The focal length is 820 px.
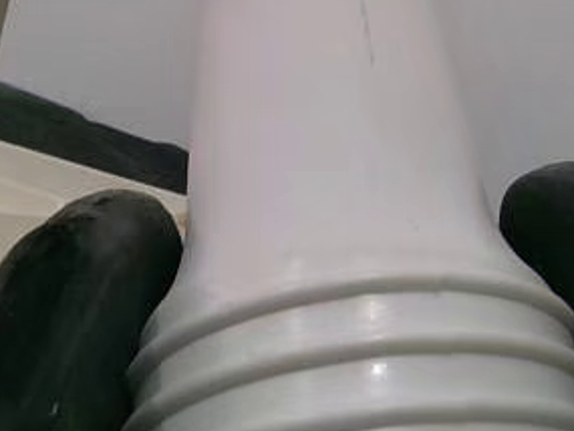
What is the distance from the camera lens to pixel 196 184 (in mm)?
88

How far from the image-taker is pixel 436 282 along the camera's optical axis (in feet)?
0.226

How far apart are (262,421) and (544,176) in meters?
0.044

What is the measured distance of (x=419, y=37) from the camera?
94mm

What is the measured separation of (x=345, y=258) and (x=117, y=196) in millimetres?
28

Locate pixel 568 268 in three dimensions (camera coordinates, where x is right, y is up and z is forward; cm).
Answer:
(2.7, -0.5, 8.0)

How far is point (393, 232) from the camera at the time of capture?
0.073m

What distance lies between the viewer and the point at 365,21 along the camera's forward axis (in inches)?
3.64

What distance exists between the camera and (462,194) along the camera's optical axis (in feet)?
0.264

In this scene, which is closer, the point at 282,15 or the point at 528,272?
the point at 528,272

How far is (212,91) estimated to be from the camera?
9.4 centimetres

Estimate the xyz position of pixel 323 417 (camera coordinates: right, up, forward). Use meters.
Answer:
(0.003, -0.015, 0.063)

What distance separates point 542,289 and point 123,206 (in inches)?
1.65

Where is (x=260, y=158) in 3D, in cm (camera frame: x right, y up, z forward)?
(-0.3, 0.6, 8.3)

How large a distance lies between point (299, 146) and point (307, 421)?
29 mm

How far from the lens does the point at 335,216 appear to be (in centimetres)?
7.5

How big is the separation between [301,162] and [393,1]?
0.029 m

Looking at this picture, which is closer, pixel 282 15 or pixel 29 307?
pixel 29 307

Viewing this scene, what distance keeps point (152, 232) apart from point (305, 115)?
2.0cm

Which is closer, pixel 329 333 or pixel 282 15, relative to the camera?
pixel 329 333

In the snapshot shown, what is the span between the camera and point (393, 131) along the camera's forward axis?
8.3cm
